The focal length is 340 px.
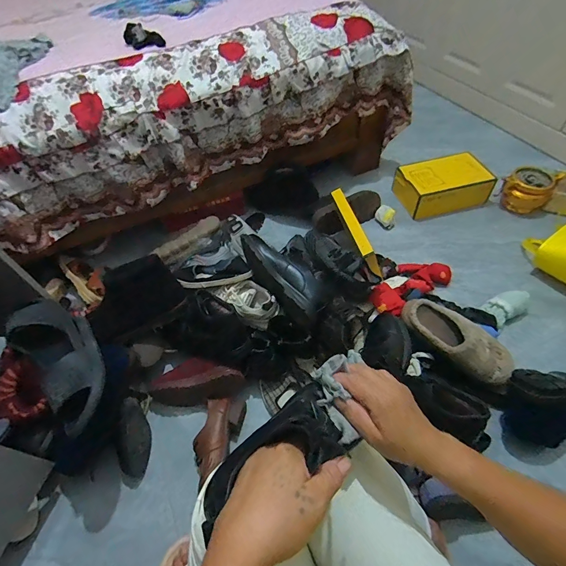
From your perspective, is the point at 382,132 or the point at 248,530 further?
the point at 382,132

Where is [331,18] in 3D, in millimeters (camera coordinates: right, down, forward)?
(144, -779, 996)

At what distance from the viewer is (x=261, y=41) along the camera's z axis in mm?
970

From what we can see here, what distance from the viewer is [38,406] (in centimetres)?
67.2

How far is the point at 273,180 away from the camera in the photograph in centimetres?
119.0

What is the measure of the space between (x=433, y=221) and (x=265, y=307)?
71.4 cm

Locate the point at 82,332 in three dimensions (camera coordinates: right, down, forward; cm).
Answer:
(-41.3, 10.1, 69.7)

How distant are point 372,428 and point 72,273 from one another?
1.037 m

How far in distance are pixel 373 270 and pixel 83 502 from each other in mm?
852

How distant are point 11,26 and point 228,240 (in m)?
1.165

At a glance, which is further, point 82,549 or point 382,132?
point 382,132

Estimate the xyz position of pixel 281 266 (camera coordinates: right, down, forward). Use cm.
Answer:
(-0.3, -4.0, 82.1)

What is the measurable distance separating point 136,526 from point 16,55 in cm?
121.3

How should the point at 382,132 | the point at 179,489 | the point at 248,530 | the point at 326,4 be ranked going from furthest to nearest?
the point at 382,132
the point at 326,4
the point at 179,489
the point at 248,530

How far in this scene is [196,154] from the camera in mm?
1019

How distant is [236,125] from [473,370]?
0.897 m

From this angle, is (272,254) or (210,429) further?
(272,254)

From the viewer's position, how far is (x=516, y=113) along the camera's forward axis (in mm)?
1419

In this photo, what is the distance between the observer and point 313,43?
970 mm

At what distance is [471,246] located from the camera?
1.075m

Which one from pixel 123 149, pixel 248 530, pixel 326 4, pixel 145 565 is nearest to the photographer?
pixel 248 530

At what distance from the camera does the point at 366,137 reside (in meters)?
1.234

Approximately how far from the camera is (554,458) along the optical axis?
0.705 metres
